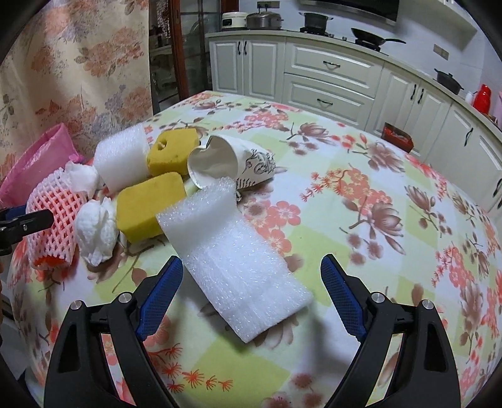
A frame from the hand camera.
the thick white foam block seen at (243, 276) distance from lens = 4.1 inches
